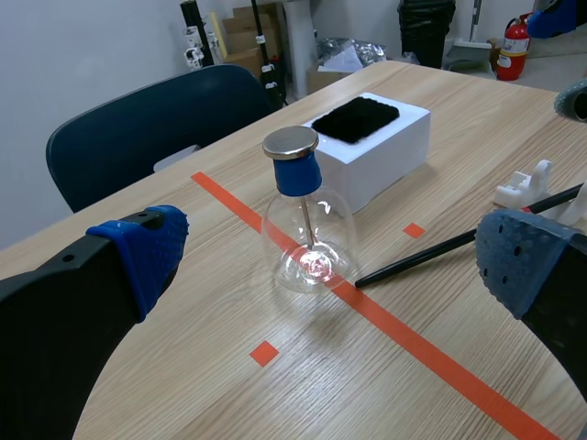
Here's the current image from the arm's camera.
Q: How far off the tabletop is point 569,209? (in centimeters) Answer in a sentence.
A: Measured up from the tabletop, point 569,209 is at 2.2cm.
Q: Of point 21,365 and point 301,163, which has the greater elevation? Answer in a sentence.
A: Of point 21,365 and point 301,163, point 21,365 is higher.
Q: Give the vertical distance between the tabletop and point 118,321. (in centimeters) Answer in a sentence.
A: Point 118,321 is 22.9cm above the tabletop.
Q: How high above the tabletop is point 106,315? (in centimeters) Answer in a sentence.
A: Relative to the tabletop, the height of point 106,315 is 23.4cm.
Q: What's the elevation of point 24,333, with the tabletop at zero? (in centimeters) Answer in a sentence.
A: Relative to the tabletop, the height of point 24,333 is 25.1cm.
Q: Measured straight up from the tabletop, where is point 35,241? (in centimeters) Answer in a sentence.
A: Point 35,241 is 0.0cm above the tabletop.
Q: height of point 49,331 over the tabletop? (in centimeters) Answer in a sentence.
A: Measured up from the tabletop, point 49,331 is at 24.6cm.
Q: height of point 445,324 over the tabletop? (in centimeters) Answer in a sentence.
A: Relative to the tabletop, the height of point 445,324 is 0.0cm.
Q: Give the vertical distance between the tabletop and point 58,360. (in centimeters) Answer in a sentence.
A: Measured up from the tabletop, point 58,360 is at 24.0cm.
